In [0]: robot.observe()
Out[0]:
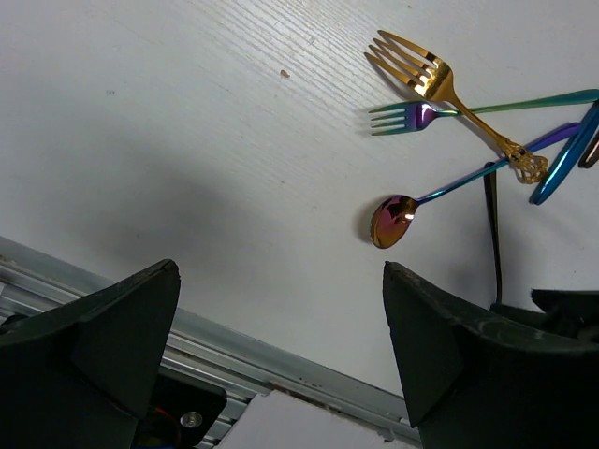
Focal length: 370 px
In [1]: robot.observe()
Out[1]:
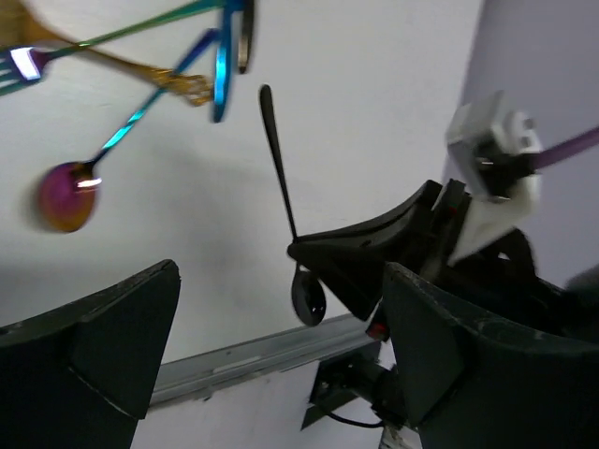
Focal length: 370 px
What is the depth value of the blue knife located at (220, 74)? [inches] 12.8 in
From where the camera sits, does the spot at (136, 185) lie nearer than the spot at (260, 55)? yes
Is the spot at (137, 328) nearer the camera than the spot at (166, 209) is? yes
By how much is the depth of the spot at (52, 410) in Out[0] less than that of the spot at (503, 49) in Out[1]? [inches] 27.2 in
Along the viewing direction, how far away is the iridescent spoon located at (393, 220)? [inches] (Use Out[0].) 11.7 in
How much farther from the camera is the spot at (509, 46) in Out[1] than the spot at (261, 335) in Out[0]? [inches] 16.5 in
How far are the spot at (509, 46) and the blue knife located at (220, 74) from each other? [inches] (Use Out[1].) 28.2 in
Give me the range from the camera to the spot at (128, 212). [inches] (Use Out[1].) 11.6 in
